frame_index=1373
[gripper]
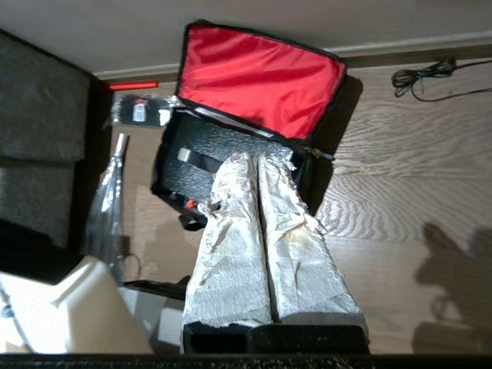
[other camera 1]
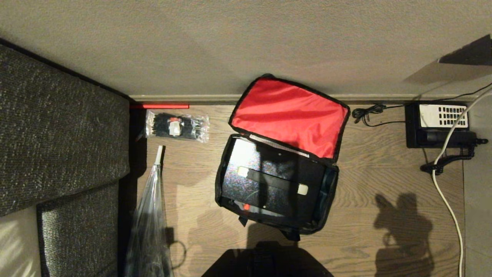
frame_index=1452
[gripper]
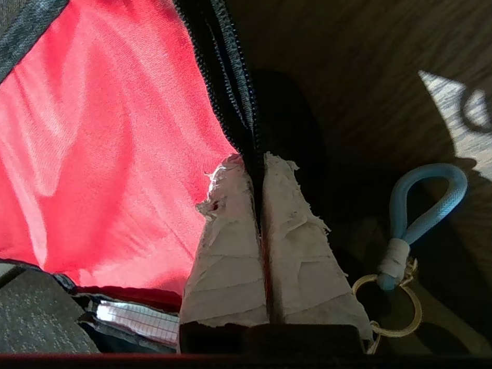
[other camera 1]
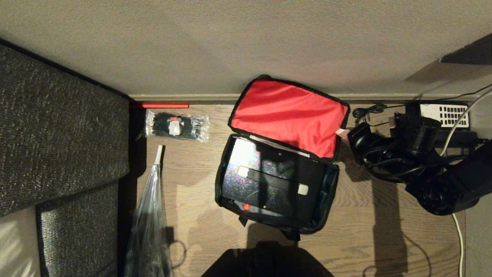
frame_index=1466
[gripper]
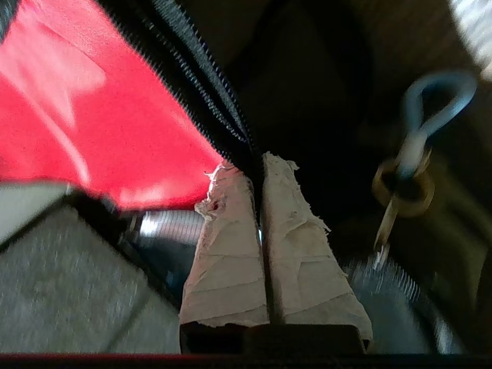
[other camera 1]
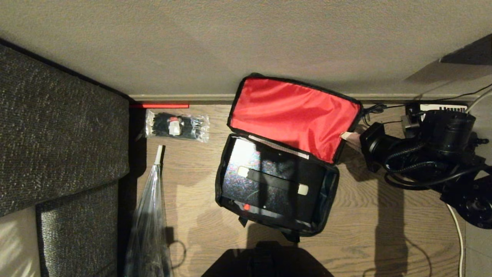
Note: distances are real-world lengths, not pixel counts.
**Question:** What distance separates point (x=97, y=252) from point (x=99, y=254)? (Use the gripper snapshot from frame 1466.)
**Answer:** about 0.007 metres

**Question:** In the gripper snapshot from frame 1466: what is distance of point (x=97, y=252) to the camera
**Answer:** about 0.634 metres

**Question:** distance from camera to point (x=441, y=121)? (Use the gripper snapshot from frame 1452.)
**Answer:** about 0.208 metres

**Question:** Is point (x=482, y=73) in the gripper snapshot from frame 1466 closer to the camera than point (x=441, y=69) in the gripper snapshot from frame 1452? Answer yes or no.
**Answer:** no

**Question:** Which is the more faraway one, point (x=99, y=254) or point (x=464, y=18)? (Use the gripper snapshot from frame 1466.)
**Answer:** point (x=99, y=254)

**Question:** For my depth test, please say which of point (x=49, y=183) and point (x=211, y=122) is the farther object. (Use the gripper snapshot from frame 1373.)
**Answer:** point (x=49, y=183)

